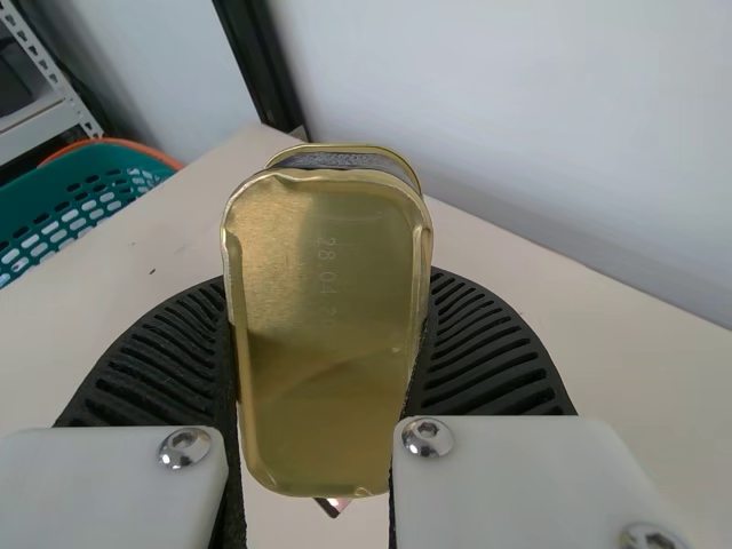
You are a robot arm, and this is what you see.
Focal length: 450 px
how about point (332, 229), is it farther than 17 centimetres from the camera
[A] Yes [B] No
[B] No
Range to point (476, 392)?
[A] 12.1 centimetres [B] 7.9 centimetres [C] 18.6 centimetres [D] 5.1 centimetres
[B] 7.9 centimetres
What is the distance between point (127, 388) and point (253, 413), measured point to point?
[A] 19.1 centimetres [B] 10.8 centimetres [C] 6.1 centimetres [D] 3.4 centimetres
[D] 3.4 centimetres
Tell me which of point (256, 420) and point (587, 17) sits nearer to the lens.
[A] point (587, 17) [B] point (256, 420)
[B] point (256, 420)
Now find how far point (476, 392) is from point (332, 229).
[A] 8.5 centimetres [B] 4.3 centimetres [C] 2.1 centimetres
[B] 4.3 centimetres
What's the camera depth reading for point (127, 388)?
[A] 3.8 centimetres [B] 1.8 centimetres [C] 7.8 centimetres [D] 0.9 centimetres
[C] 7.8 centimetres
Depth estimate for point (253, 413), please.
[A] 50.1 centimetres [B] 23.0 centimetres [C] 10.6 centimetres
[C] 10.6 centimetres
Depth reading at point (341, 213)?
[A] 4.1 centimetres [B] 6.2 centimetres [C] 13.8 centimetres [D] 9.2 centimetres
[D] 9.2 centimetres
